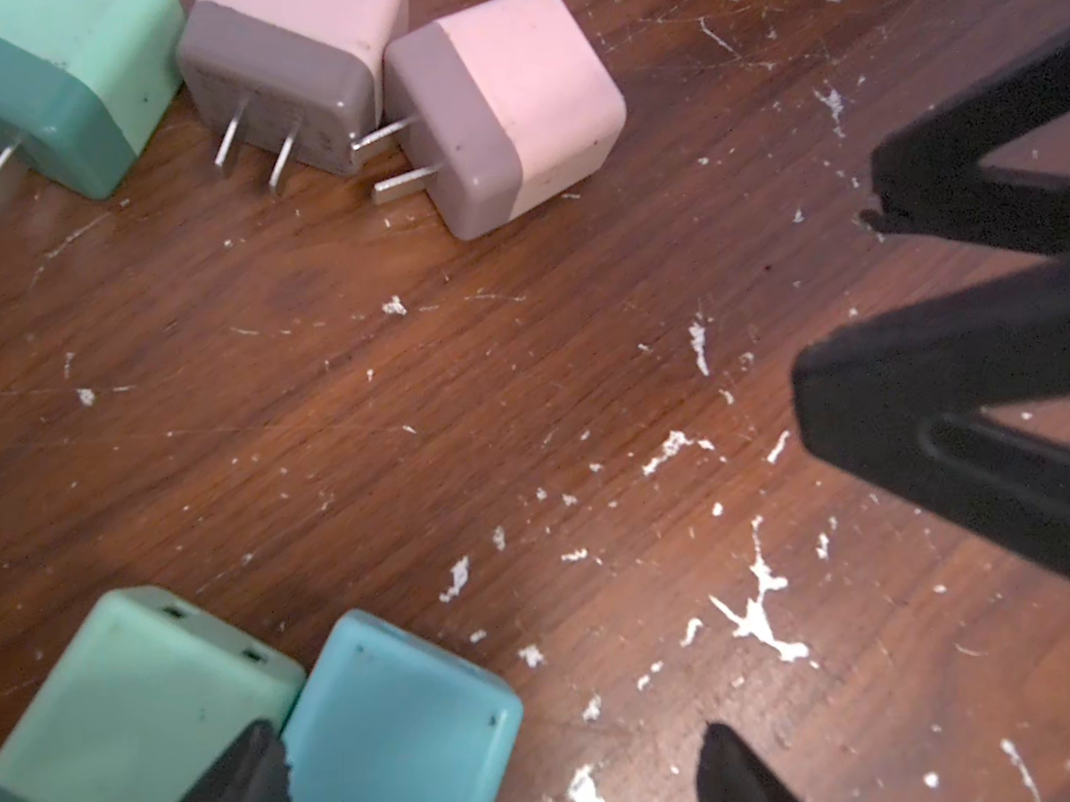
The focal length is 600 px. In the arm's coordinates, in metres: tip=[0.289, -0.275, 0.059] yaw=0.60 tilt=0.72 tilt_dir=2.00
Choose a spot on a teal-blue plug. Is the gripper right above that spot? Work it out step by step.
Teal-blue plug: pixel (394, 737)
Where the gripper would land: (469, 709)
Offset right in the image ≈ -0.014 m
Offset up in the image ≈ -0.004 m
Image right, in the arm's axes = (cos(yaw), sin(yaw)) = (cos(0.60), sin(0.60)) = (0.825, 0.565)
Image up, in the arm's axes = (-sin(yaw), cos(yaw)) = (-0.565, 0.825)
Move = offset right * image right + offset up * image up = -0.014 * (0.825, 0.565) + (-0.004) * (-0.565, 0.825) = (-0.009, -0.011) m
Target = tip + move = (0.289, -0.275) + (-0.009, -0.011) = (0.280, -0.286) m
Distance to move = sqrt((-0.009)^2 + (-0.011)^2) = 0.014 m
Lined up (within 0.02 m)? 0.014 < 0.02, so yes
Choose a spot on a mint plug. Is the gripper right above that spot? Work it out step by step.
Mint plug: pixel (42, 46)
Where the gripper would land: (469, 709)
Offset right in the image ≈ -0.090 m
Offset up in the image ≈ 0.122 m
Image right, in the arm's axes = (cos(yaw), sin(yaw)) = (cos(0.60), sin(0.60)) = (0.825, 0.565)
Image up, in the arm's axes = (-sin(yaw), cos(yaw)) = (-0.565, 0.825)
Move = offset right * image right + offset up * image up = -0.090 * (0.825, 0.565) + 0.122 * (-0.565, 0.825) = (-0.143, 0.050) m
Target = tip + move = (0.289, -0.275) + (-0.143, 0.050) = (0.146, -0.225) m
Distance to move = sqrt((-0.143)^2 + 0.050^2) = 0.151 m
Lined up (within 0.02 m)? 0.151 >= 0.02, so no
